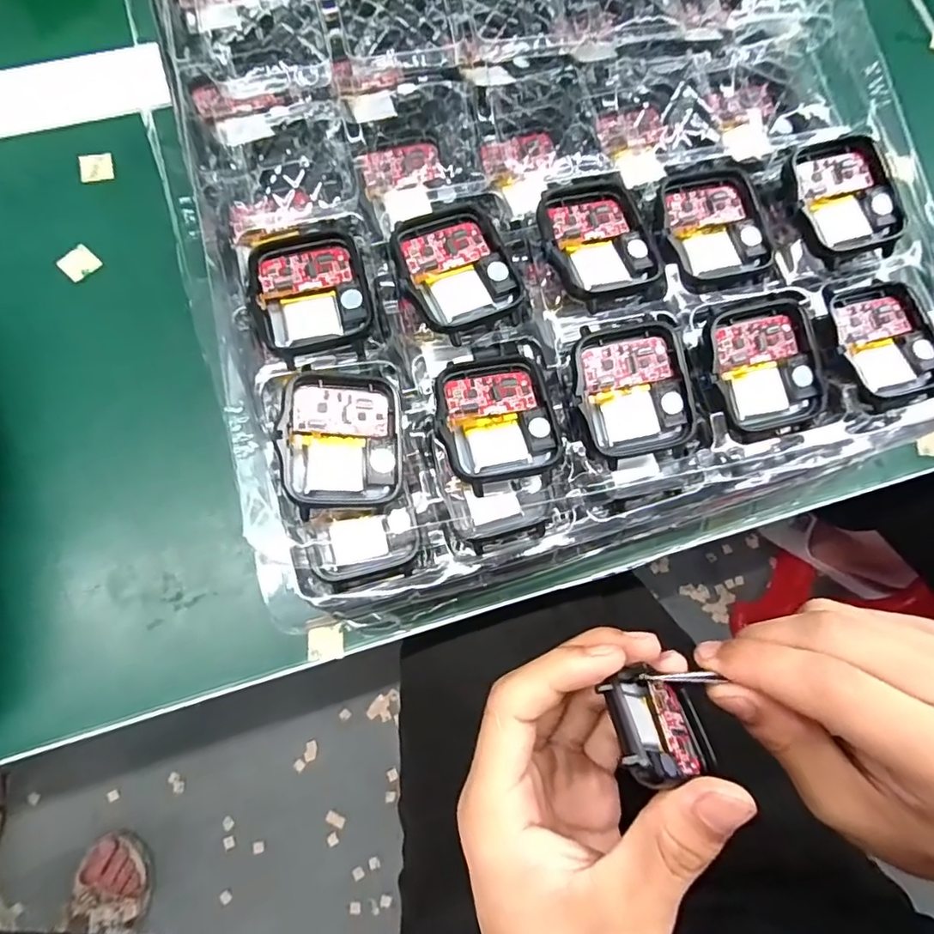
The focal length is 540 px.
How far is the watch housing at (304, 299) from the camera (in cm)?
18.4
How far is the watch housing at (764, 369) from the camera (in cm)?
19.0
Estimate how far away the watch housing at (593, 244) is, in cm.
19.2
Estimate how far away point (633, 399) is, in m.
0.18
